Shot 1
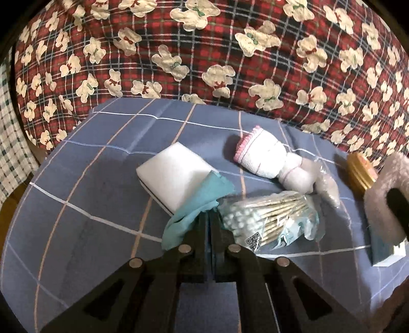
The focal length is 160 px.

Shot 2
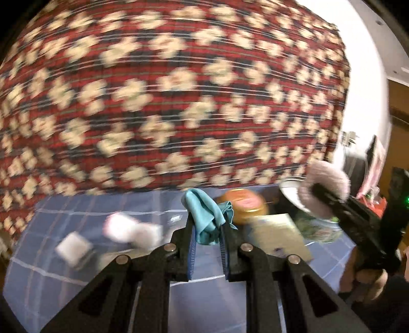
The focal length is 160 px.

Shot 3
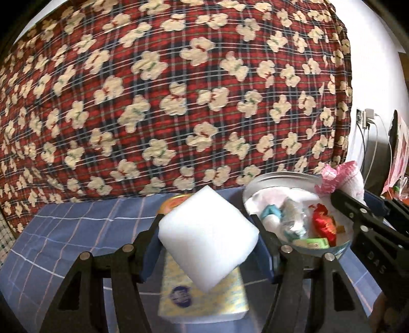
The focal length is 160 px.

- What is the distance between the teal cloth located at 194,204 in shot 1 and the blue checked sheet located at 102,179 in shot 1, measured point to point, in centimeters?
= 11.0
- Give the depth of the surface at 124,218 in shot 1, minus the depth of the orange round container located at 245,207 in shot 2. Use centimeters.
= -20.6
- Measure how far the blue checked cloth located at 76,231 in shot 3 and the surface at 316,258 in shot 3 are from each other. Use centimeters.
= 44.7
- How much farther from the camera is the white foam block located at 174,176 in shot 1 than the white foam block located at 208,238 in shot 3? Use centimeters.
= 4.4
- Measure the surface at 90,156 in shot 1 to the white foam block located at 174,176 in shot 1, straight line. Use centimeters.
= 13.0
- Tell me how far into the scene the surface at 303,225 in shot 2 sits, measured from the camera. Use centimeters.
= 31.7
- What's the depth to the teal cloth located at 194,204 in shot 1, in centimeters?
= 11.6
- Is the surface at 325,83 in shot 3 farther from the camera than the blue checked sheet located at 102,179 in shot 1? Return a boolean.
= True
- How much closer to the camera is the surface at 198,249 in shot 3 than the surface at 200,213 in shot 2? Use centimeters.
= 2.1
